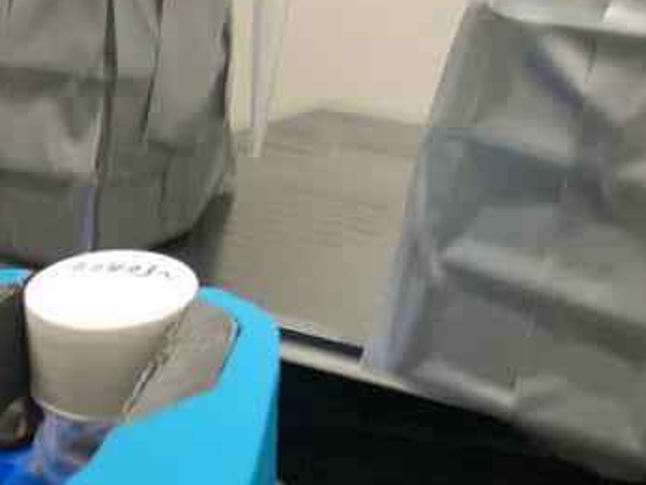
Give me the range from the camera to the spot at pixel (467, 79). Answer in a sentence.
In this image, the depth of the spot at pixel (467, 79) is roughly 21.1 cm.

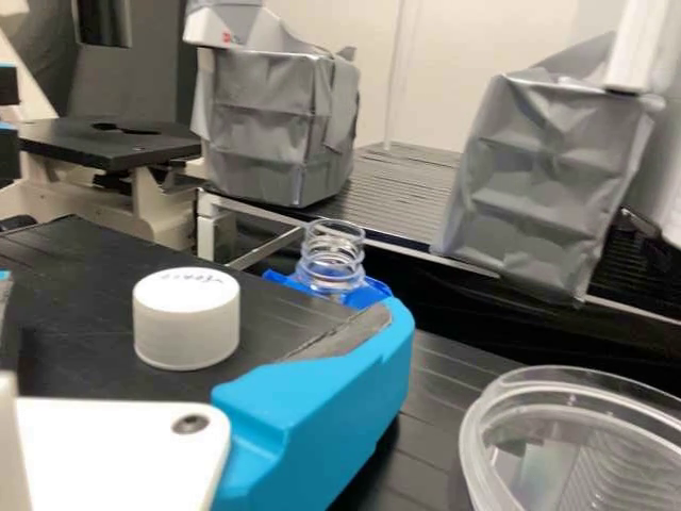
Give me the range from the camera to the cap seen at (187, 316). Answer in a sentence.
In this image, the depth of the cap seen at (187, 316) is roughly 17.2 cm.

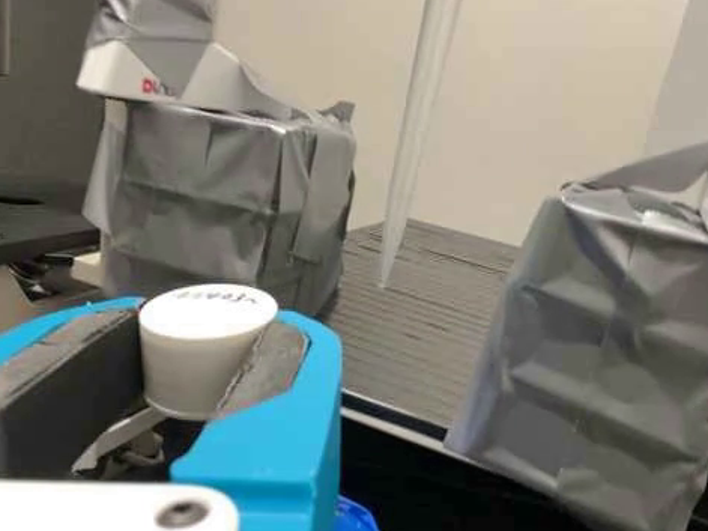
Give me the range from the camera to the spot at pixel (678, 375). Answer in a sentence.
In this image, the depth of the spot at pixel (678, 375) is roughly 22.3 cm.

